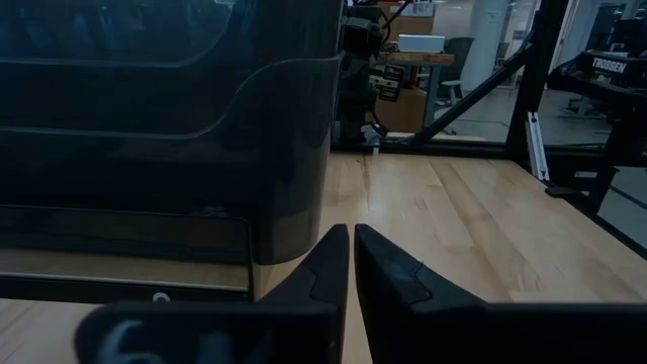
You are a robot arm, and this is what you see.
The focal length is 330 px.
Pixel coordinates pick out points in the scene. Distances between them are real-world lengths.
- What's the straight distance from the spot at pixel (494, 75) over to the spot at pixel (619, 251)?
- About 0.416m apart.
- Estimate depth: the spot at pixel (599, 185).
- I'd say 0.737m.
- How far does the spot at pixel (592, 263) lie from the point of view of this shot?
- Somewhere near 0.401m.
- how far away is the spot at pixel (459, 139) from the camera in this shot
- The spot at pixel (459, 139) sits about 0.852m away.
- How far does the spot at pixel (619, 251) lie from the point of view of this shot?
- Estimated at 0.427m.
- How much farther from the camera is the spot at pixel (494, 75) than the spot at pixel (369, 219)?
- The spot at pixel (494, 75) is farther by 0.219m.
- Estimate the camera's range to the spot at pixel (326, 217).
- The spot at pixel (326, 217) sits about 0.470m away.
